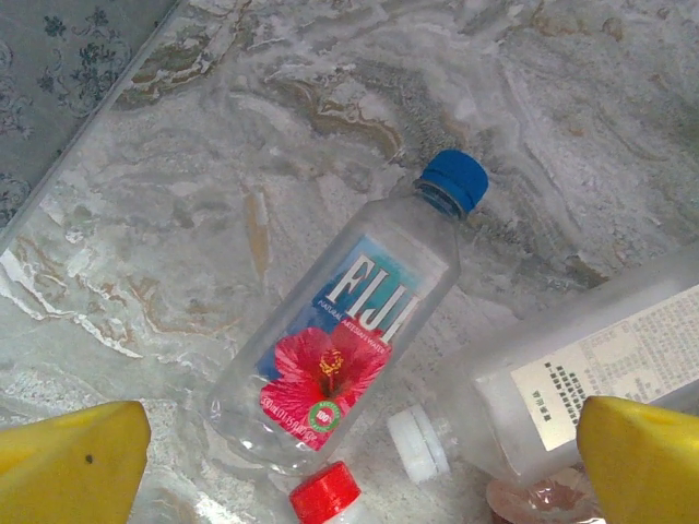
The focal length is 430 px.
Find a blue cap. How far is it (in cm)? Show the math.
Location: (452, 171)
Edge pixels: (431, 162), (483, 193)
Size in the image = √((483 - 431)² + (193 - 162)²) = 61 px
Actual size ≈ 2.9 cm
Distance = focal length × actual size / size in the image = 430 × 2.9 / 61 = 20.4 cm
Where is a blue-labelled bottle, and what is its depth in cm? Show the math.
Location: (285, 403)
Edge pixels: (308, 271), (408, 344)
Size in the image = √((408 - 308)² + (344 - 271)²) = 124 px
Actual size ≈ 5.3 cm
Distance = focal length × actual size / size in the image = 430 × 5.3 / 124 = 18.4 cm
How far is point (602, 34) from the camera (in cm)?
26.0
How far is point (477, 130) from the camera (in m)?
0.248
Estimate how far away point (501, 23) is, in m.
0.260
